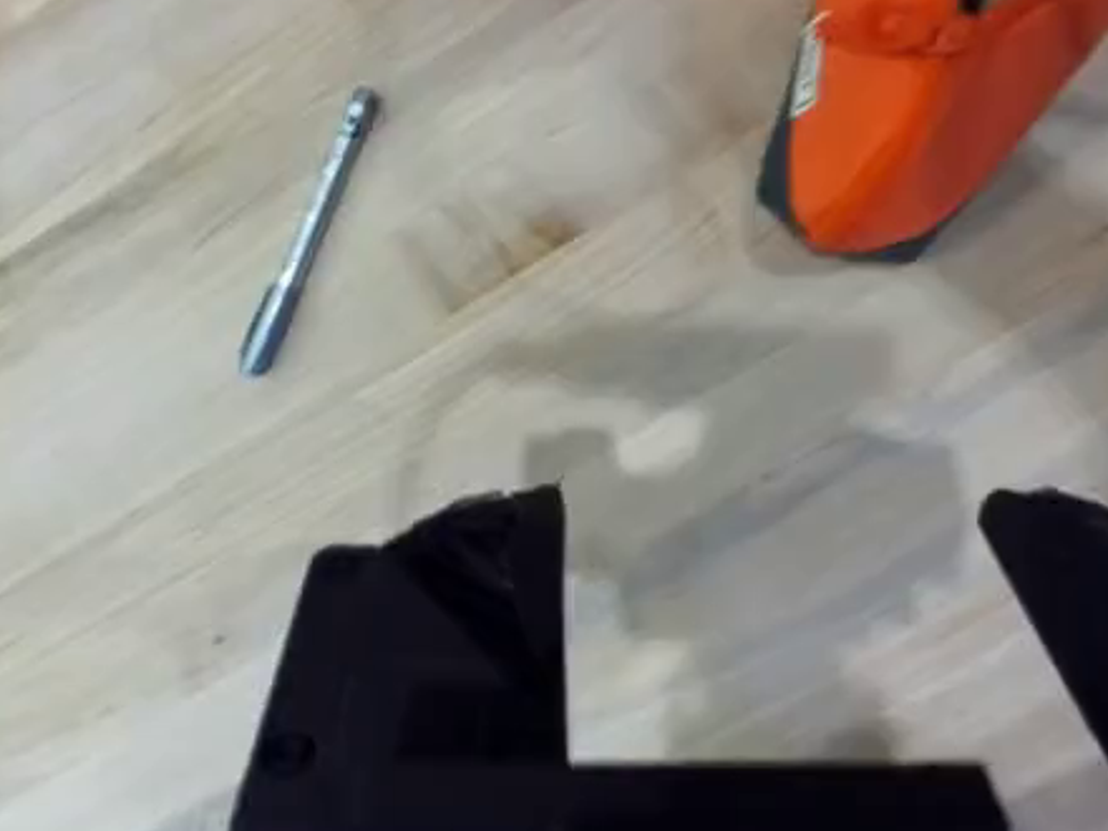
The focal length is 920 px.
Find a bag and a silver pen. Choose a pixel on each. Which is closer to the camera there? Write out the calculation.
Bag: at (932, 94), depth ≈ 32.4 cm
Silver pen: at (308, 227), depth ≈ 42.7 cm
Compare the depths: 32.4 < 42.7
Closer to the camera: bag
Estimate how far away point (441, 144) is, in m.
0.425
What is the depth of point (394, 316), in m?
0.429
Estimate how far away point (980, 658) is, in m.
0.411
